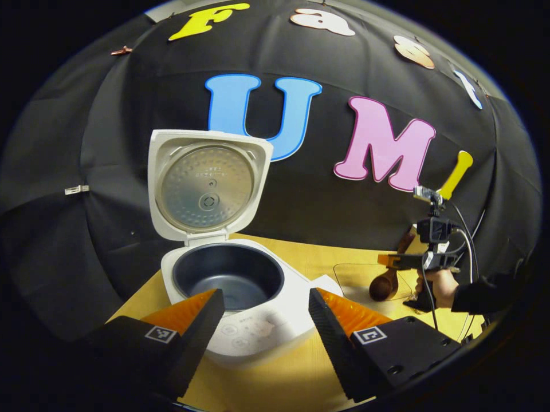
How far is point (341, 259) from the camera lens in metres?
0.65

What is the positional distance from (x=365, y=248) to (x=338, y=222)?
0.726ft

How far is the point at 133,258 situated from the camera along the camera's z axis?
58.1cm

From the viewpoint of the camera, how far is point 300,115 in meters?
0.46

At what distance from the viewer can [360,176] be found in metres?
0.54

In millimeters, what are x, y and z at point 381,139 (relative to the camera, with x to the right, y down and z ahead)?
(332, -236, 468)

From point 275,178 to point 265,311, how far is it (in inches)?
18.09

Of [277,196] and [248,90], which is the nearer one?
[248,90]

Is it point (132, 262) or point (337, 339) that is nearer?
point (337, 339)

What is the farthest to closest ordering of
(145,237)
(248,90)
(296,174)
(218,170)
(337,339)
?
(145,237), (296,174), (248,90), (218,170), (337,339)

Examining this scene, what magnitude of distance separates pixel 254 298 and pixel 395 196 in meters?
0.60

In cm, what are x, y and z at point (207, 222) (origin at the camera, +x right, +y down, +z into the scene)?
(-14.4, 4.1, 37.3)

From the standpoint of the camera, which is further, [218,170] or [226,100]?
[226,100]

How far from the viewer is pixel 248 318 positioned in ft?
0.53

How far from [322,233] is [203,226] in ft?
1.54

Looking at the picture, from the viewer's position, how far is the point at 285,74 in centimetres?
39.3

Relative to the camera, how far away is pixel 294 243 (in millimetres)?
738

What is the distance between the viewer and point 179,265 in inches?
11.06

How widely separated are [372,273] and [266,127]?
0.66m

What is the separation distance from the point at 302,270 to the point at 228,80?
71.2 centimetres

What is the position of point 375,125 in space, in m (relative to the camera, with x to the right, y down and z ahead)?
(0.306, -0.278, 0.447)

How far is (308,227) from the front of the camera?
0.68m

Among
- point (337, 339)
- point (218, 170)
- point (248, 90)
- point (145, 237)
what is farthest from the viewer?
point (145, 237)
